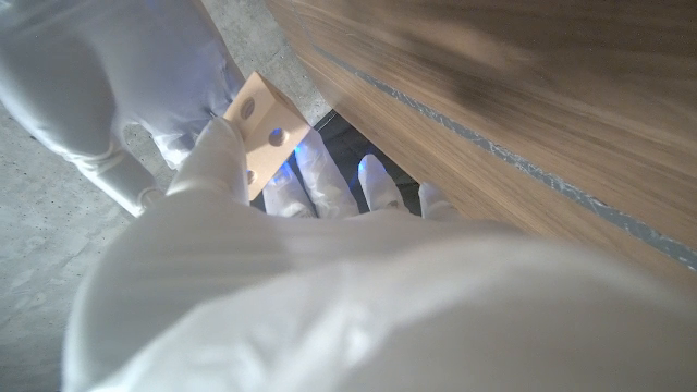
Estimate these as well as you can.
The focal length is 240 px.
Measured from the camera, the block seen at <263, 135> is 12.0 centimeters away.
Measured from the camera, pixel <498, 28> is 15.1 centimeters away.
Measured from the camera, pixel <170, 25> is 15.1 centimeters away.
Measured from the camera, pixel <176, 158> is 19.5 centimeters away.
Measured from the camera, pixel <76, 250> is 71.5 centimeters away.
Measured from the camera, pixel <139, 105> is 15.2 centimeters away.
